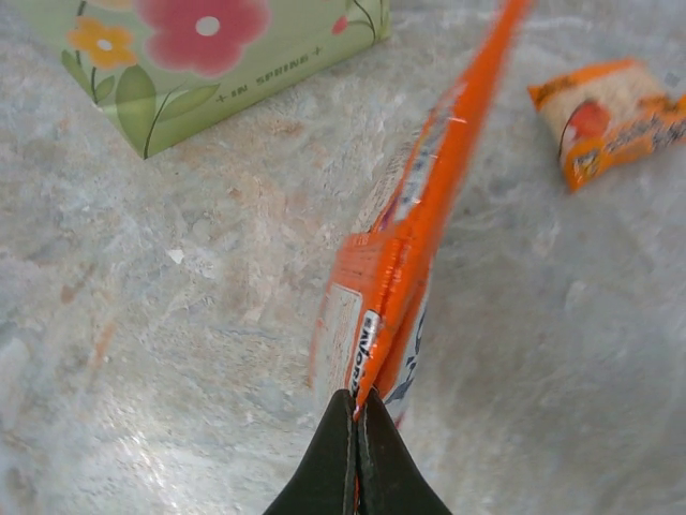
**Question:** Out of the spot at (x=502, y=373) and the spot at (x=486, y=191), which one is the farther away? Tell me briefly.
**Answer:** Looks like the spot at (x=486, y=191).

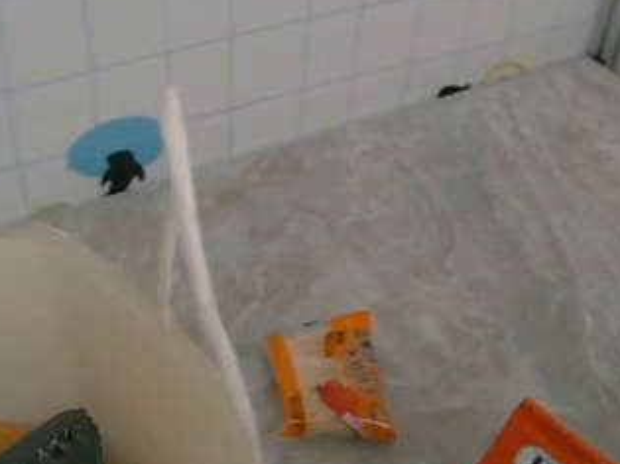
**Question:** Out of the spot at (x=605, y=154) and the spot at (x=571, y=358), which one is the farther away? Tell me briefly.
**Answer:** Looks like the spot at (x=605, y=154).

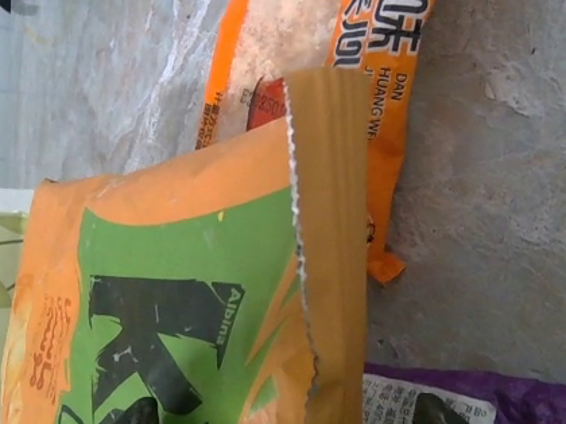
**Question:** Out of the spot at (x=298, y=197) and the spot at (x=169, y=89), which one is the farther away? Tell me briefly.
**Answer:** Looks like the spot at (x=169, y=89).

